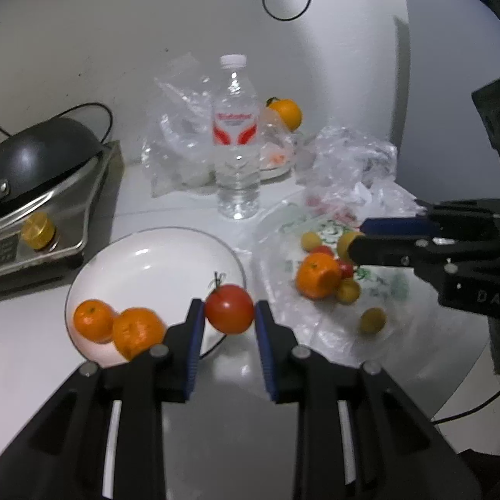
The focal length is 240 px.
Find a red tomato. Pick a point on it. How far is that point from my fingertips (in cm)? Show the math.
Where the fingertips would meet: at (227, 310), depth ≈ 13.1 cm
Red tomato: at (230, 314), depth ≈ 11.2 cm
Ahead = object depth − fingertip depth = 11.2 − 13.1 = -1.9 cm
Right of the fingertips ≈ 0.1 cm
Down from the fingertips ≈ -0.3 cm
Total distance = √(ahead² + right² + down²) = √((-1.9)² + 0.1² + (-0.3)²) = 1.9 cm
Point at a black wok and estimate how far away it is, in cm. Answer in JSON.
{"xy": [34, 162], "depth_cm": 26.0}
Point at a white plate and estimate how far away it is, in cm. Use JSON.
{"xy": [153, 265], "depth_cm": 25.9}
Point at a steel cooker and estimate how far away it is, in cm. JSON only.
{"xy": [37, 231], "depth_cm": 18.4}
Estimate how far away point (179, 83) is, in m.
0.343
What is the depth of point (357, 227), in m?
0.290
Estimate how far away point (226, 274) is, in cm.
22.8
